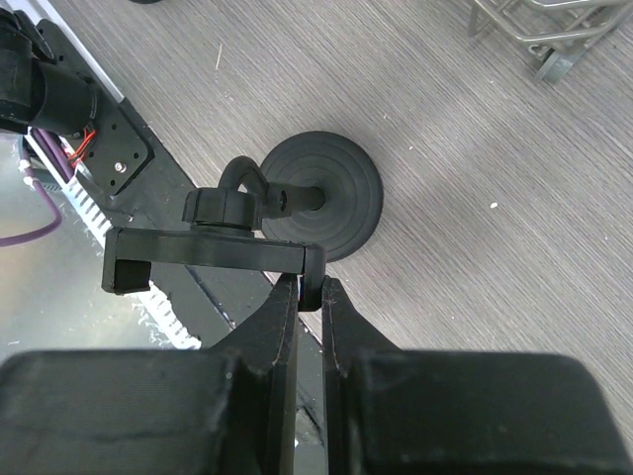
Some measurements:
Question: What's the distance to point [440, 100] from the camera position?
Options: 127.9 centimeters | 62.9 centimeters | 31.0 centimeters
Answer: 31.0 centimeters

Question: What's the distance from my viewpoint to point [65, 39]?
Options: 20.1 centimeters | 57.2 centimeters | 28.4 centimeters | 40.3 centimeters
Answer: 40.3 centimeters

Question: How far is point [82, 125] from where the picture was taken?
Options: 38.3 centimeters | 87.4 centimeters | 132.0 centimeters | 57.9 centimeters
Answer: 38.3 centimeters

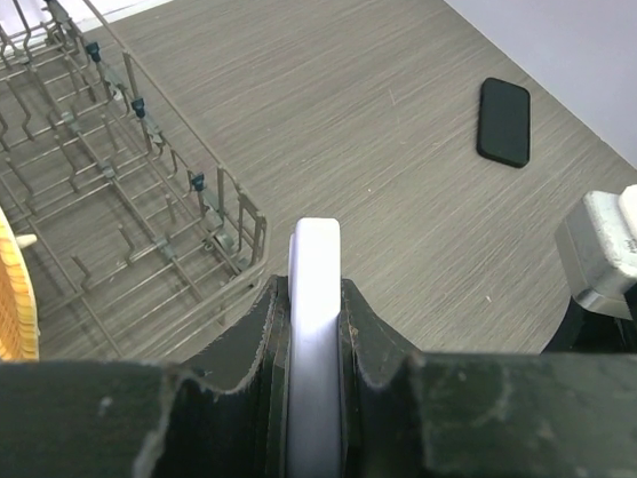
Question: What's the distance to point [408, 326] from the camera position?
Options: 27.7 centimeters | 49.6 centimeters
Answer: 49.6 centimeters

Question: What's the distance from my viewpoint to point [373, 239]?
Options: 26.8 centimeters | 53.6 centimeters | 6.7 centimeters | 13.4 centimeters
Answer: 53.6 centimeters

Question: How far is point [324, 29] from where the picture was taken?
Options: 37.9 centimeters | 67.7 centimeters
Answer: 67.7 centimeters

